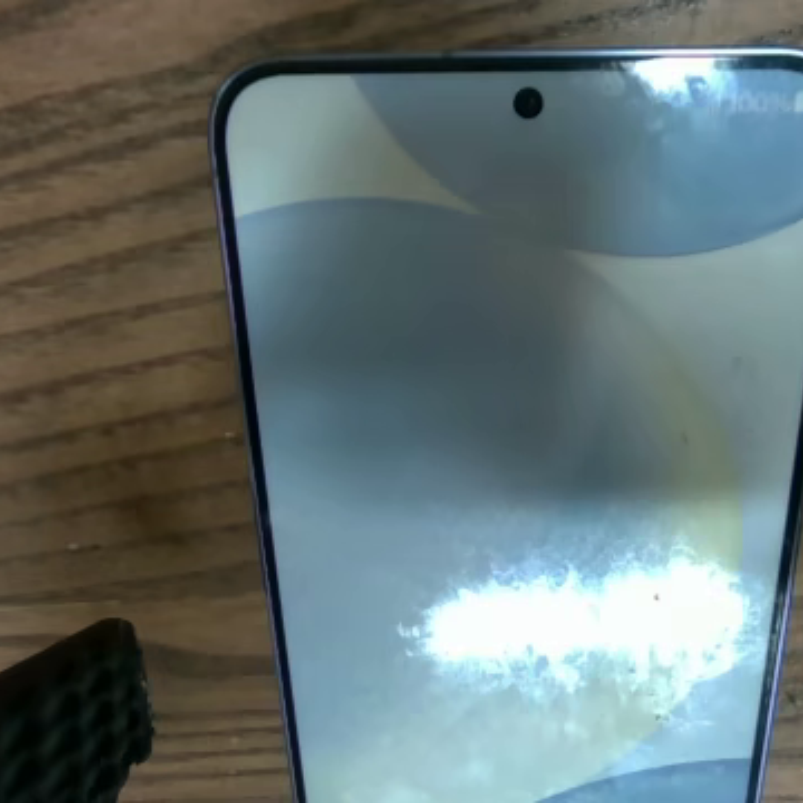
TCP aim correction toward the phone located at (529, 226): 5 mm to the right, 53 mm up
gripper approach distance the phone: 18 mm
